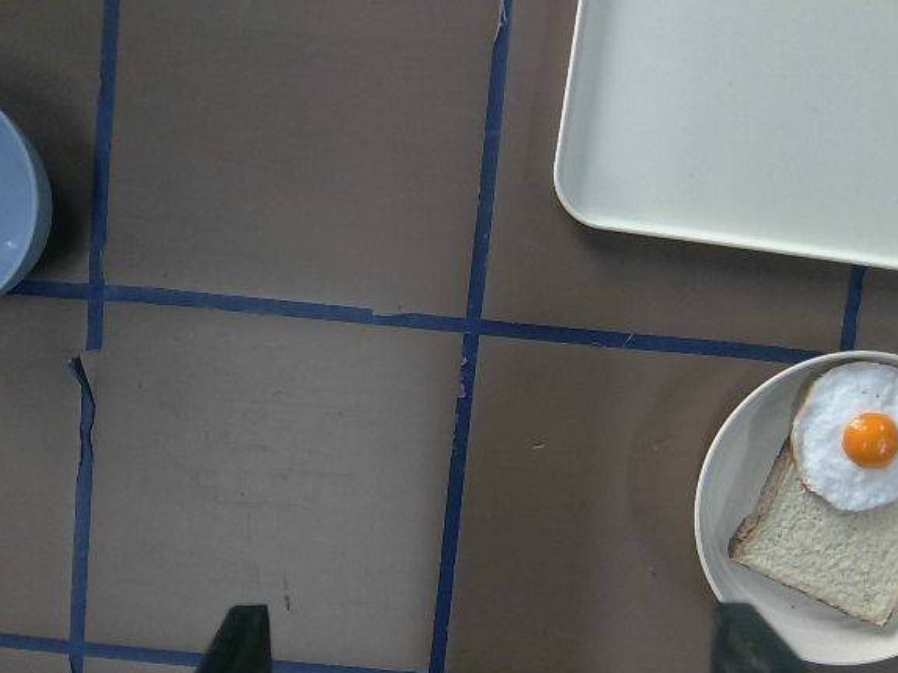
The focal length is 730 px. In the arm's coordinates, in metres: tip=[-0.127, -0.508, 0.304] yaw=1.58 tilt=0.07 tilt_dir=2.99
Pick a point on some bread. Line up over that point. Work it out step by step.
Bread: pixel (850, 559)
Spot straight below the gripper: (446, 429)
Error right in the image ≈ 0.253 m
Error up in the image ≈ -0.085 m
Image right, in the arm's axes = (cos(yaw), sin(yaw)) = (cos(1.58), sin(1.58)) = (-0.009, 1.000)
Image up, in the arm's axes = (-sin(yaw), cos(yaw)) = (-1.000, -0.009)
Move = error right * image right + error up * image up = 0.253 * (-0.009, 1.000) + (-0.085) * (-1.000, -0.009) = (0.083, 0.254) m
Goal = tip + move = (-0.127, -0.508) + (0.083, 0.254) = (-0.044, -0.254) m
Length of the move = sqrt(0.083^2 + 0.254^2) = 0.267 m
Lined up to begin with (within 0.02 m)? 0.267 >= 0.02, so no
